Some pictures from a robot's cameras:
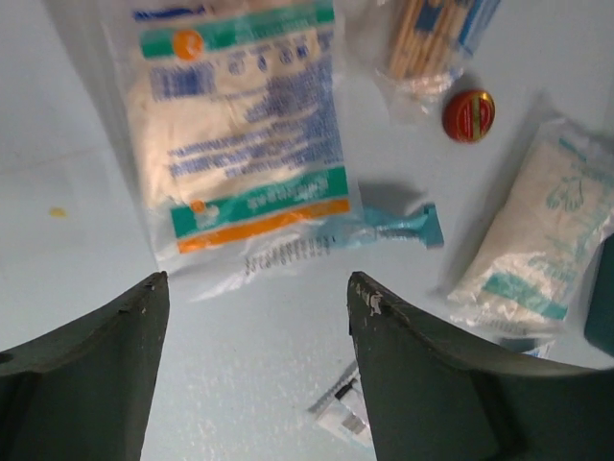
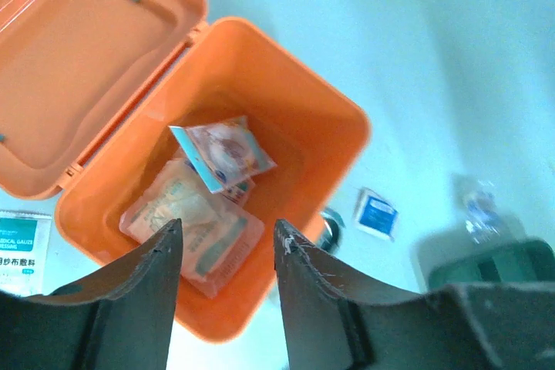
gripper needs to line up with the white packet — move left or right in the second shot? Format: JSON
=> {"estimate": "left"}
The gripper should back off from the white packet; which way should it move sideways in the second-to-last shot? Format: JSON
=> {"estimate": "left"}
